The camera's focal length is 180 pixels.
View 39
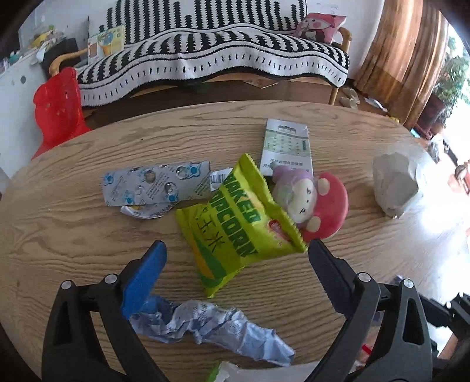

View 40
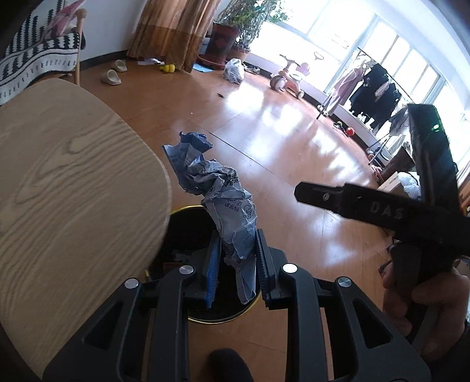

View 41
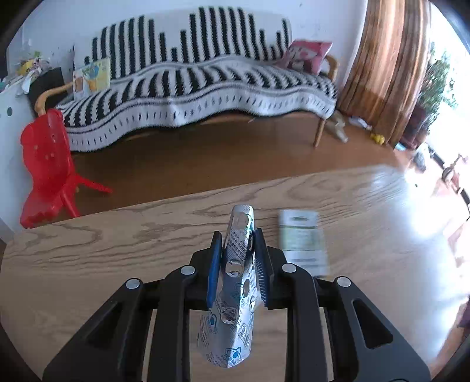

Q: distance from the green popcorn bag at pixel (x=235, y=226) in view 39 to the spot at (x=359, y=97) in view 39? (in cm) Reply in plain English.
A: The distance from the green popcorn bag at pixel (x=235, y=226) in view 39 to the spot at (x=359, y=97) in view 39 is 214.8 cm.
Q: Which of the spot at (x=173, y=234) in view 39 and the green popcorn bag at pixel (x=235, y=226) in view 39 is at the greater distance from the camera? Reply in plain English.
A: Of the pair the spot at (x=173, y=234) in view 39 and the green popcorn bag at pixel (x=235, y=226) in view 39, the one farther out is the spot at (x=173, y=234) in view 39.
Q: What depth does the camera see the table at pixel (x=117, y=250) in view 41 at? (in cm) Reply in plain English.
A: The depth of the table at pixel (x=117, y=250) in view 41 is 20.8 cm.
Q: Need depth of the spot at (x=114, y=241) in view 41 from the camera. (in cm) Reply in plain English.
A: Seen from the camera, the spot at (x=114, y=241) in view 41 lies at a depth of 21.6 cm.
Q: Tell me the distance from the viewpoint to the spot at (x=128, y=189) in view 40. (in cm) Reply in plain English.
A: The spot at (x=128, y=189) in view 40 is at a depth of 14.2 cm.
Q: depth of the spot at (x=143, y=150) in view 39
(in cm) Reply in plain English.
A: Looking through the camera, the spot at (x=143, y=150) in view 39 is about 20.8 cm away.
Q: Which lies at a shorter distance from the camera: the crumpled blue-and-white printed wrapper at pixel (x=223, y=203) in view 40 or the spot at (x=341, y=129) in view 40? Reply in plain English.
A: Between the spot at (x=341, y=129) in view 40 and the crumpled blue-and-white printed wrapper at pixel (x=223, y=203) in view 40, the nearer to the camera turns out to be the crumpled blue-and-white printed wrapper at pixel (x=223, y=203) in view 40.
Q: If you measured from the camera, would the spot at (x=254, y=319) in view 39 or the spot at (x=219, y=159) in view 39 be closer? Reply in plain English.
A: In the depth comparison of the spot at (x=254, y=319) in view 39 and the spot at (x=219, y=159) in view 39, the closer one is the spot at (x=254, y=319) in view 39.
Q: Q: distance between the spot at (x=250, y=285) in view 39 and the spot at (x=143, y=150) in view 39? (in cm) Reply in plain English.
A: Measured point to point, the spot at (x=250, y=285) in view 39 and the spot at (x=143, y=150) in view 39 are 19.9 cm apart.
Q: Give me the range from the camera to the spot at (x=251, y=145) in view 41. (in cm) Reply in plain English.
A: The distance between the lens and the spot at (x=251, y=145) in view 41 is 115.1 cm.
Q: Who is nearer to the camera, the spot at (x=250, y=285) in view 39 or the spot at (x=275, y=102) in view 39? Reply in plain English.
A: Between the spot at (x=250, y=285) in view 39 and the spot at (x=275, y=102) in view 39, the lens is nearest to the spot at (x=250, y=285) in view 39.
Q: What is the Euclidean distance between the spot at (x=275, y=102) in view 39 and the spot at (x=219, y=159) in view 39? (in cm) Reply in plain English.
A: The spot at (x=219, y=159) in view 39 lies at a distance from the spot at (x=275, y=102) in view 39 of about 16.2 cm.
